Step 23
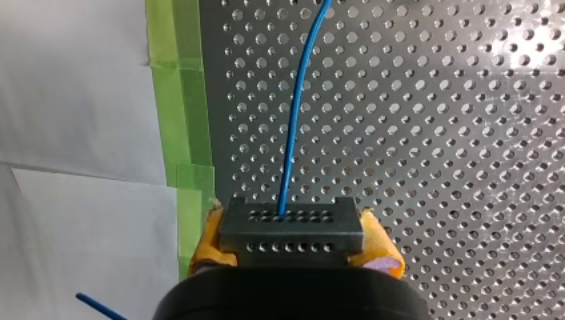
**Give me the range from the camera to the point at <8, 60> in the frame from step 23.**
0.403 m

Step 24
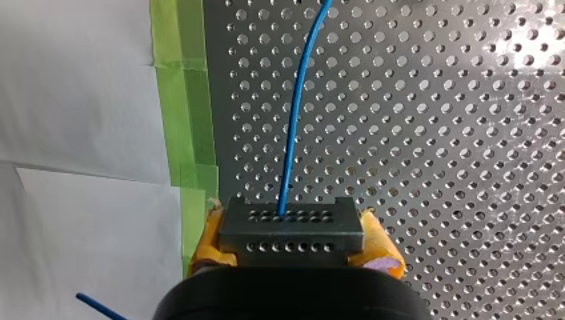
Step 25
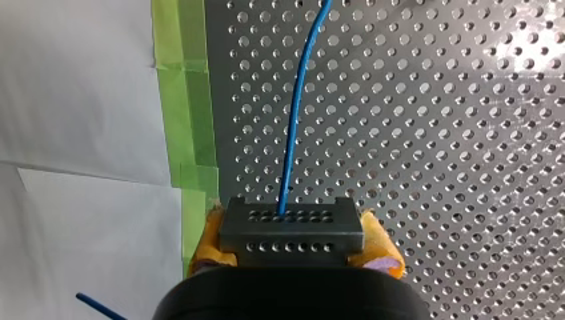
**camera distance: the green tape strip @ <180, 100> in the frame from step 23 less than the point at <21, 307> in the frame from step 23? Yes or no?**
yes

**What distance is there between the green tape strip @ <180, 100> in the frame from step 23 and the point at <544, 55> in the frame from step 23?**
0.318 m

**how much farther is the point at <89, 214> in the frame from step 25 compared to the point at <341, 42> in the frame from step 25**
0.105 m

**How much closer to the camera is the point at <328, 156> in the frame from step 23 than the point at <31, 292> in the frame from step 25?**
0.143 m

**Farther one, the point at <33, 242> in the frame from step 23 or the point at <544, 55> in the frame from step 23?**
the point at <33, 242> in the frame from step 23

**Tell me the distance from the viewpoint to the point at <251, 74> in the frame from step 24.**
0.368 m

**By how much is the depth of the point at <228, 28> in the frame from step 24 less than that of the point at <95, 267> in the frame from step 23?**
0.118 m

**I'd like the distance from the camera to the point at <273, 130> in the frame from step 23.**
0.381 m

